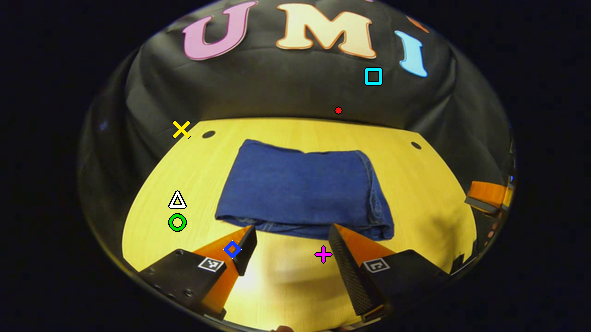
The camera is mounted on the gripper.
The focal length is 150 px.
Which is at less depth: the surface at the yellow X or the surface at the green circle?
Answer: The surface at the green circle.
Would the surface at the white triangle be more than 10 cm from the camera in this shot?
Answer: Yep.
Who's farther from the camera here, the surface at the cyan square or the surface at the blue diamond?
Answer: The surface at the cyan square.
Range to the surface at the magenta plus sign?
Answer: 19.8 cm.
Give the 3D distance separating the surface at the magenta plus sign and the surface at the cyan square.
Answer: 59.4 cm.
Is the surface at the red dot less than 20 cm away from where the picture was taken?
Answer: Nope.
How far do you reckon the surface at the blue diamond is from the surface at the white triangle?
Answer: 30.0 cm.
